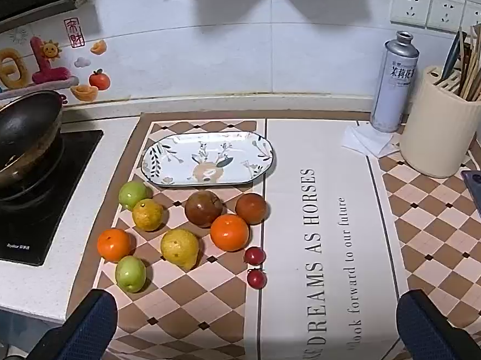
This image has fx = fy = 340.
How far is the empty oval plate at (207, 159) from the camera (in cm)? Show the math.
Physical size ≈ 28.4 cm
Edge pixels: (140, 161), (272, 156)
Size in the image = √((272 - 140)² + (161 - 156)²) = 132 px
Distance from the camera = focal length · physical size / size in the image = 340 · 28.4 / 132 = 73.2 cm
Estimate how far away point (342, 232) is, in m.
0.593
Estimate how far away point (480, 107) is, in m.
0.527
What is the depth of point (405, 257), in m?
0.550
